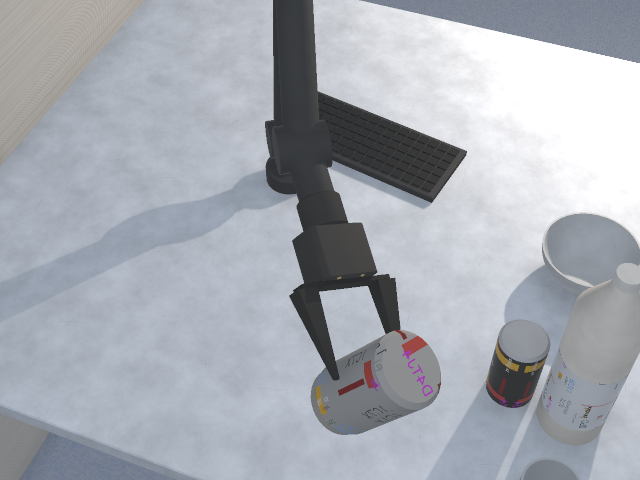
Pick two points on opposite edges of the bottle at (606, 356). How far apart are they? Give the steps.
Real span ≈ 8.5 cm
Edge pixels: (561, 339), (632, 366)
Span in the image = √((632 - 561)² + (366 - 339)²) = 76 px
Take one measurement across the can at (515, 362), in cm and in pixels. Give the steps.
Real span ≈ 6.3 cm
Edge pixels: (493, 355), (541, 371)
Span in the image = √((541 - 493)² + (371 - 355)²) = 51 px
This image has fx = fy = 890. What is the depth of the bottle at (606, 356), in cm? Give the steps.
Distance = focal length · real span / span in the image = 890 · 8.5 / 76 = 99.5 cm
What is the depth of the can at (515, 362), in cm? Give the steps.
Distance = focal length · real span / span in the image = 890 · 6.3 / 51 = 109.9 cm
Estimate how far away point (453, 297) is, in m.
1.33
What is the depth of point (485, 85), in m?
1.65
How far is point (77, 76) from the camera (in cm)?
166.3
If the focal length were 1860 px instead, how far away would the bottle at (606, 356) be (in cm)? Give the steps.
Distance = focal length · real span / span in the image = 1860 · 8.5 / 76 = 208.0 cm
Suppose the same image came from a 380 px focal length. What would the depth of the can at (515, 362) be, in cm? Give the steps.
Distance = focal length · real span / span in the image = 380 · 6.3 / 51 = 46.9 cm
